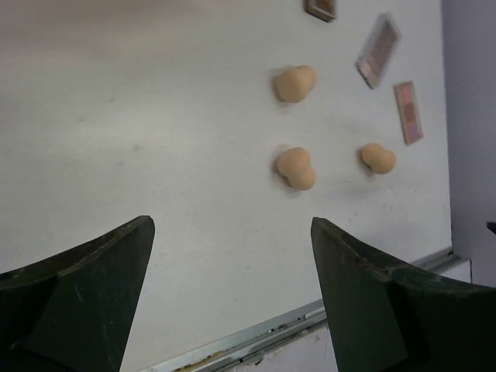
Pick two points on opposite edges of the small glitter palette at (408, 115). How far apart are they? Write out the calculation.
Real size ≈ 10.7 cm
Endpoints: (402, 83), (414, 141)
Apparent size = sqrt((414 - 402)^2 + (141 - 83)^2) = 59 px
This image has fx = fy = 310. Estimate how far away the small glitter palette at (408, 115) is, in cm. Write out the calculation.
Depth = focal length * real size / apparent size = 310 * 10.7 / 59 = 56.2 cm
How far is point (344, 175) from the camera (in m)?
0.441
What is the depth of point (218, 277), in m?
0.322
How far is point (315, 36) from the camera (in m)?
0.408
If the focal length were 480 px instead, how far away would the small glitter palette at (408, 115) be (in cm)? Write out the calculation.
Depth = focal length * real size / apparent size = 480 * 10.7 / 59 = 87.1 cm
